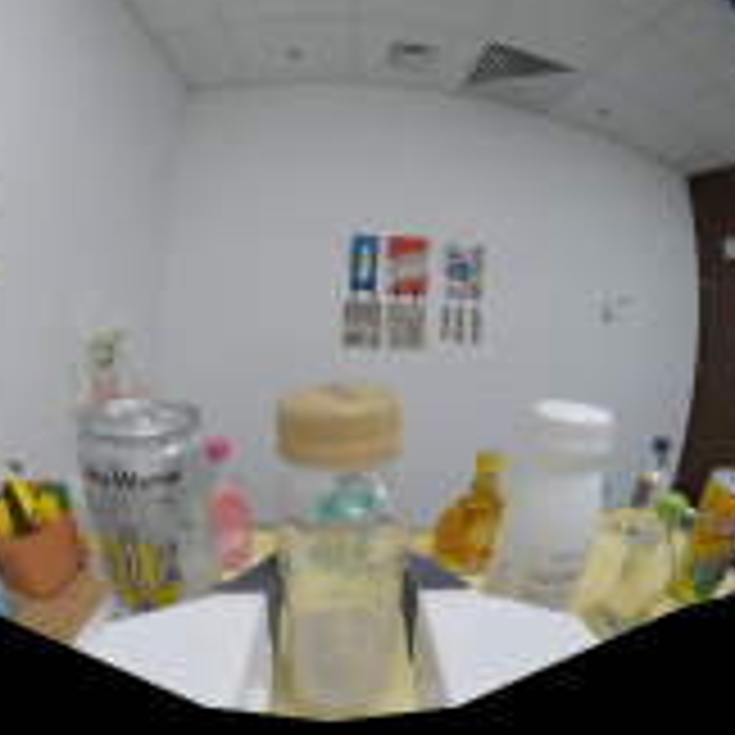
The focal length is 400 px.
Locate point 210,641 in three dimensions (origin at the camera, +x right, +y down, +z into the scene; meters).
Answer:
(-0.033, 0.061, 0.066)

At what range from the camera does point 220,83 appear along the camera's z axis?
167.9 centimetres

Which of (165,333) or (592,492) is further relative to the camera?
(165,333)

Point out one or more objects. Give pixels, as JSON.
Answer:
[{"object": "clear bottle", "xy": [342, 569]}]

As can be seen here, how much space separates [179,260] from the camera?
1.821 metres

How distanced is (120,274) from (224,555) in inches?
59.92

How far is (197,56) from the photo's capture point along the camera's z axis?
137.1 cm

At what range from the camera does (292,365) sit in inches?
76.47

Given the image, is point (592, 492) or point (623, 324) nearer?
point (592, 492)

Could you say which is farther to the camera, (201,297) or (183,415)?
(201,297)

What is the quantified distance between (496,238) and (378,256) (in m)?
0.645

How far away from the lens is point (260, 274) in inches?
73.64

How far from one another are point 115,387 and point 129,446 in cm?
135.7

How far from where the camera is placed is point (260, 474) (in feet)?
6.587

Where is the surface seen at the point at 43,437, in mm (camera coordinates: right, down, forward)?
(-984, 221, 898)

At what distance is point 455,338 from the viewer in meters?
1.991

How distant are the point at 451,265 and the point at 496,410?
0.804m

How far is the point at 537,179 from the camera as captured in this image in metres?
1.920
